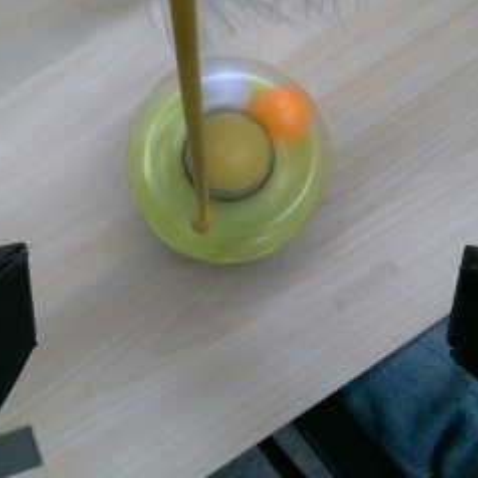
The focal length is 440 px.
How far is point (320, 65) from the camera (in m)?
0.237
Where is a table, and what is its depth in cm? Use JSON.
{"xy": [416, 117], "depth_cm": 23.7}
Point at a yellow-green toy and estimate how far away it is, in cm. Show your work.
Pixel: (229, 163)
Edge pixels: (237, 111), (237, 197)
Apparent size = 197 - 111 = 86 px
Real size ~ 3.5 cm
Depth = focal length * real size / apparent size = 440 * 3.5 / 86 = 17.9 cm
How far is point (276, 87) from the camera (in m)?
0.182
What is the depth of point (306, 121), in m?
0.182
